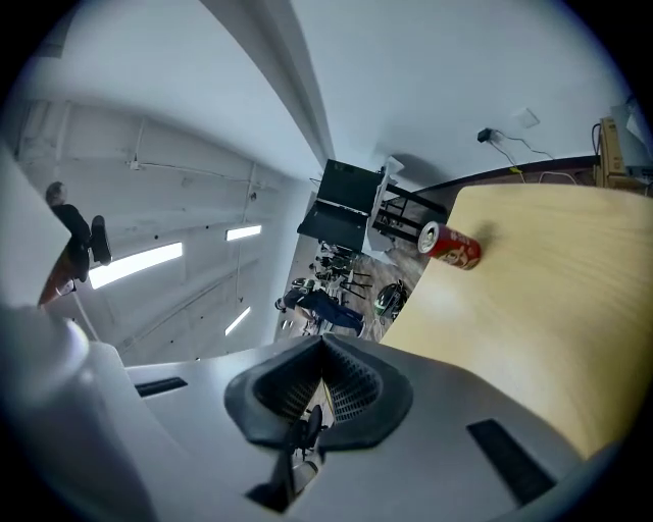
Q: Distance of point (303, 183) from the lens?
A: 4.21 m
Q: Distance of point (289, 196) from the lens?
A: 4.35 m
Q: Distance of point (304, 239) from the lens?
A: 5.06 m
